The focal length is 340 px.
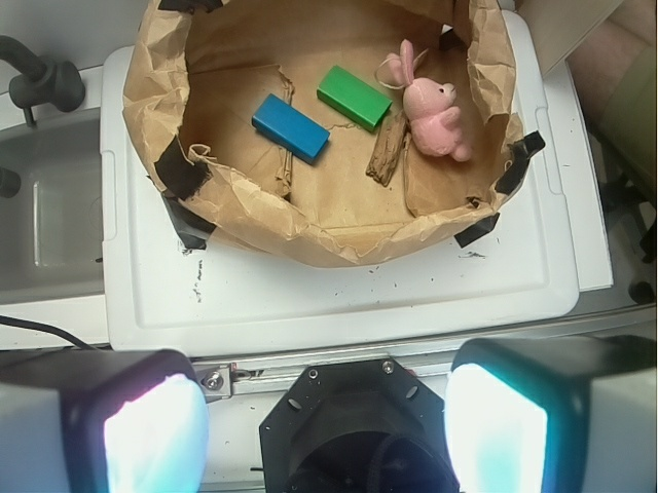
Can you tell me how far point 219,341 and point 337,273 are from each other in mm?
116

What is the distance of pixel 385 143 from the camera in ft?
0.950

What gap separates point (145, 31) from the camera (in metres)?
0.195

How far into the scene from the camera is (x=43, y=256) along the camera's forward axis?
1.047ft

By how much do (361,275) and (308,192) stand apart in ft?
0.279

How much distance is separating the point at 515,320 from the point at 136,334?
0.326 m

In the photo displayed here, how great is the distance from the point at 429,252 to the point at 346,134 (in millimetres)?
127

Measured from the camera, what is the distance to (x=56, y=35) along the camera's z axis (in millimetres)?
290

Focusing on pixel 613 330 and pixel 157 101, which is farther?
pixel 613 330

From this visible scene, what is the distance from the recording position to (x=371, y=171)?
29.1cm

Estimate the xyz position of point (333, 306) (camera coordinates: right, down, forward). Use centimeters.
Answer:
(1.8, 4.6, 28.6)

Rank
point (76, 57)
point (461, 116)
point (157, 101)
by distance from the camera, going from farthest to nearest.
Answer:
point (76, 57)
point (461, 116)
point (157, 101)

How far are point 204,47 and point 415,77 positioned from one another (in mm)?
187

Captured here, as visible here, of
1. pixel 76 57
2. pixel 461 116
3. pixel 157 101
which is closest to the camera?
pixel 157 101

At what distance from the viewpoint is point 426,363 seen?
0.280 m

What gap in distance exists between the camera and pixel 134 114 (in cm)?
20.2

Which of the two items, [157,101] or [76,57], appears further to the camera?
[76,57]

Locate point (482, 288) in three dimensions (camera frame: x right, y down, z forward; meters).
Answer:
(0.144, 0.031, 0.283)

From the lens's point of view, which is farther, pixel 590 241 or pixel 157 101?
pixel 590 241

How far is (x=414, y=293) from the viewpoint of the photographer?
28.5 centimetres

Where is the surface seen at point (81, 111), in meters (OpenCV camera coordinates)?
(-0.231, -0.140, 0.321)

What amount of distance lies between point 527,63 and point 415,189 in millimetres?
170

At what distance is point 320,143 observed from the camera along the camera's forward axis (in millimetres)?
287
